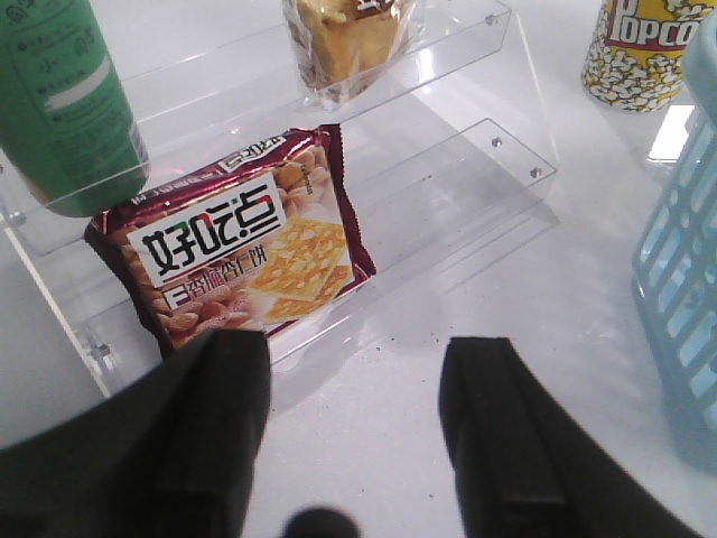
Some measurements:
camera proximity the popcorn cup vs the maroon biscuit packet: maroon biscuit packet
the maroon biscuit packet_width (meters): 0.136
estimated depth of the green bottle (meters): 0.263
